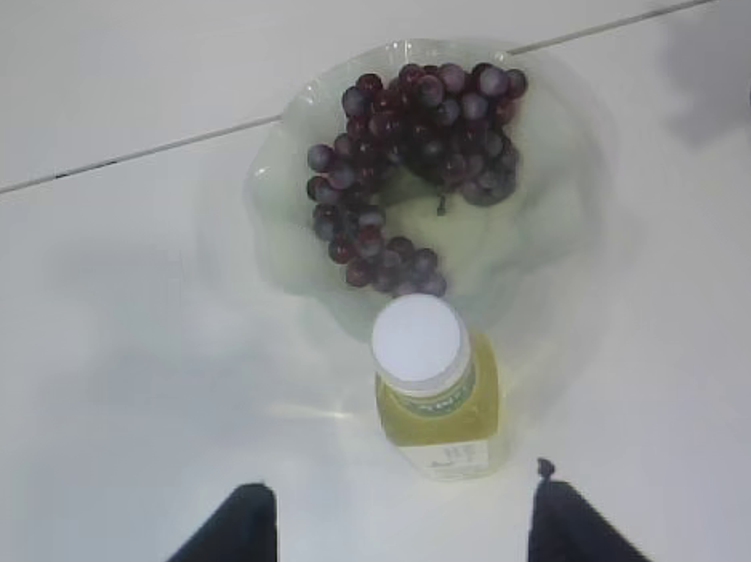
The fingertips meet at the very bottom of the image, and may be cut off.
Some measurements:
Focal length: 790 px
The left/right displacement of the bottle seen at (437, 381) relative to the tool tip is 1.7 centimeters to the right.
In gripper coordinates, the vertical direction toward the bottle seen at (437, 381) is down.
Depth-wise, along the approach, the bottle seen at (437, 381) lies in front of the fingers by 19.2 centimeters.
